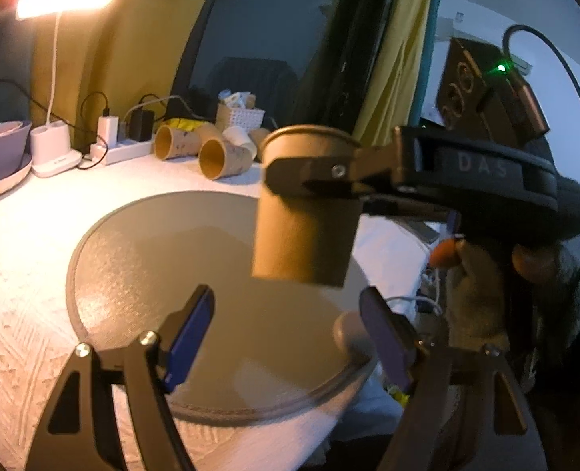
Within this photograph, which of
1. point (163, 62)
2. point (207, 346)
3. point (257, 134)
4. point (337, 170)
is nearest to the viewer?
point (337, 170)

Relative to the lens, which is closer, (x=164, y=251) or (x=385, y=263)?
(x=164, y=251)

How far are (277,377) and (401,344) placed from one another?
10.0 centimetres

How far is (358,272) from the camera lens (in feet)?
0.922

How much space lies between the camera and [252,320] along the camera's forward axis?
0.590 ft

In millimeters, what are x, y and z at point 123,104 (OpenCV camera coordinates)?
(-343, -270, 364)

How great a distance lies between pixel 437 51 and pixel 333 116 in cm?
177.3

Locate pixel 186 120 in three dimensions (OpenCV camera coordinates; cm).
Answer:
(-24.3, -27.0, 49.3)

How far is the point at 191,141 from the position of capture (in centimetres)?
45.9

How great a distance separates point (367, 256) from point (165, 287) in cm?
26.4

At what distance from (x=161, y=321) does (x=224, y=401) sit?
0.243ft

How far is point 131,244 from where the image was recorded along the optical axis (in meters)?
0.208

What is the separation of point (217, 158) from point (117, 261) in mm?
297

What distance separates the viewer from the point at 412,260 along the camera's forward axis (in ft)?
1.213

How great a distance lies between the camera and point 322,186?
0.099 m

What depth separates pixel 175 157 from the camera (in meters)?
0.463

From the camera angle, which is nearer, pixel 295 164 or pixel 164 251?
pixel 295 164

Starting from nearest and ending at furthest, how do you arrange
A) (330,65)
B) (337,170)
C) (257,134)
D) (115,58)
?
(337,170), (115,58), (257,134), (330,65)

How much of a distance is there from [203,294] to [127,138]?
503mm

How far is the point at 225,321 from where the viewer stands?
17.2cm

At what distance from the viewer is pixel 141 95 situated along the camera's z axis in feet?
1.284

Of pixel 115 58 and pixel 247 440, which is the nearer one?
pixel 247 440

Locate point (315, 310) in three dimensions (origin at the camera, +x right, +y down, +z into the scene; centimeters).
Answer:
(2.3, 6.6, 20.8)
